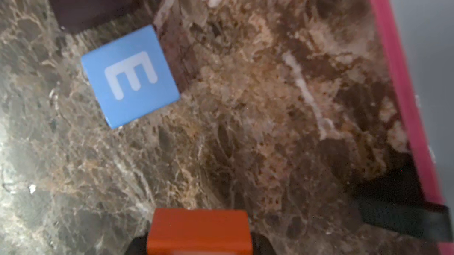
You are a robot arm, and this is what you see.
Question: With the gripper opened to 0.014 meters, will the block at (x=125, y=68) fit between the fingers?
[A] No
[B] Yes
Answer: [A]

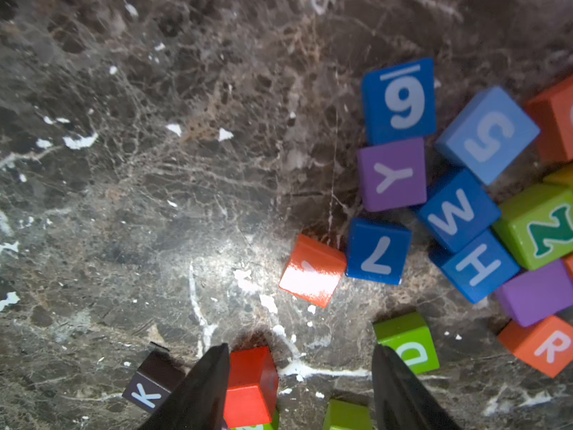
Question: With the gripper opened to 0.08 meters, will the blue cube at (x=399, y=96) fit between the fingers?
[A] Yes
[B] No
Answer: [A]

